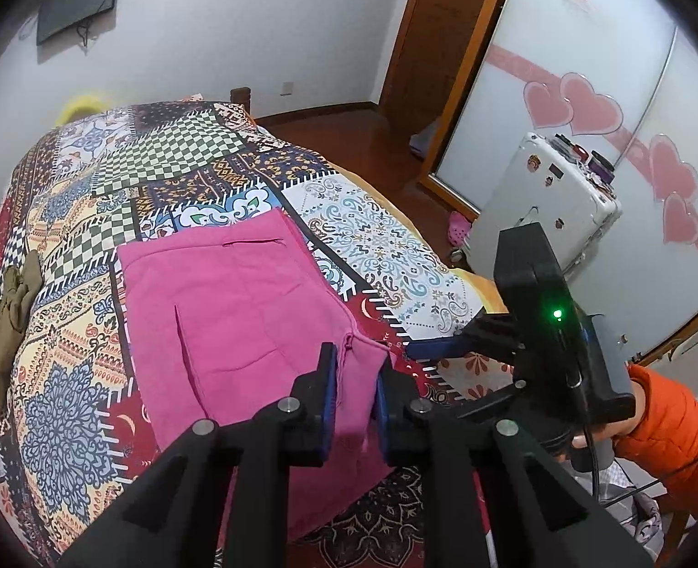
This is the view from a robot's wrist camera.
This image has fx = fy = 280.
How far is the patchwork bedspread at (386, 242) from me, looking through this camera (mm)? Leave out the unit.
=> 315
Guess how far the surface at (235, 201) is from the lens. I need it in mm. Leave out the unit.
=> 320
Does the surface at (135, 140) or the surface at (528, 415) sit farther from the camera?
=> surface at (135, 140)
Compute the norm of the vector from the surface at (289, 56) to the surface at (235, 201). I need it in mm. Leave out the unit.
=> 1626
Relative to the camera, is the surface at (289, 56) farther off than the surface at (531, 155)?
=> yep
